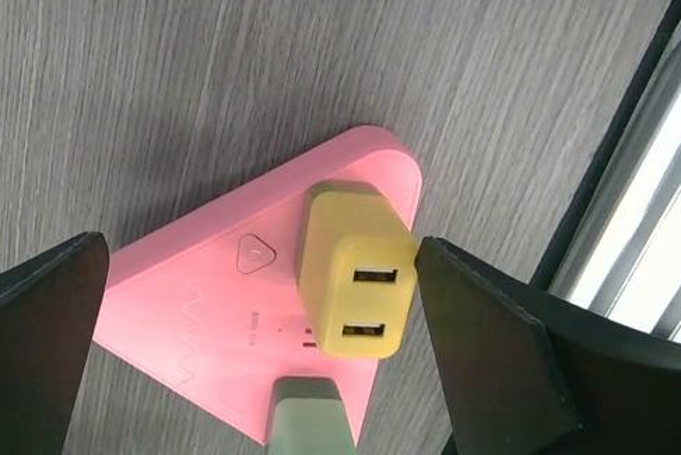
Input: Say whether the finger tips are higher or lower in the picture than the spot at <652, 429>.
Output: The finger tips are higher in the picture.
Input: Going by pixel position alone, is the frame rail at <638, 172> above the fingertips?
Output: Yes.
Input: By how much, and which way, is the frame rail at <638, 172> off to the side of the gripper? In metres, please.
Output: 0.145 m right or so.
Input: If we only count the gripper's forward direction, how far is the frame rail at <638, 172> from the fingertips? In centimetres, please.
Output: 5.6 cm from the fingertips.
